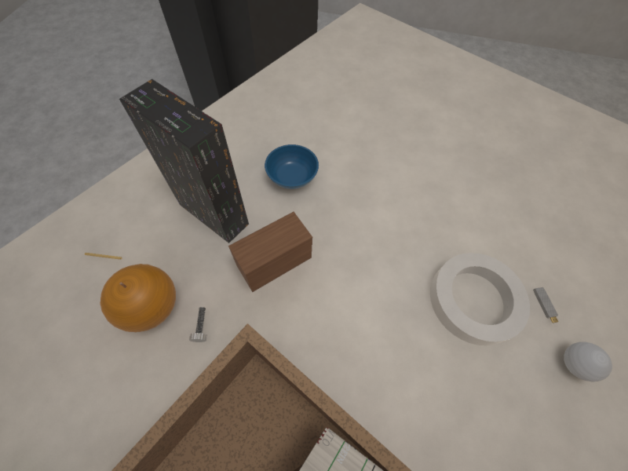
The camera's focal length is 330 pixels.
measured depth of the block at (272, 250)	15.5 inches
measured depth of the bowl at (291, 166)	20.9 inches
measured depth of the bolt at (199, 327)	15.6 inches
measured depth of the ball at (588, 361)	14.4 inches
measured depth of the surface at (290, 371)	12.5 inches
measured depth of the surface at (270, 249)	15.6 inches
closest between the surface at (601, 86) and the surface at (239, 224)	the surface at (239, 224)
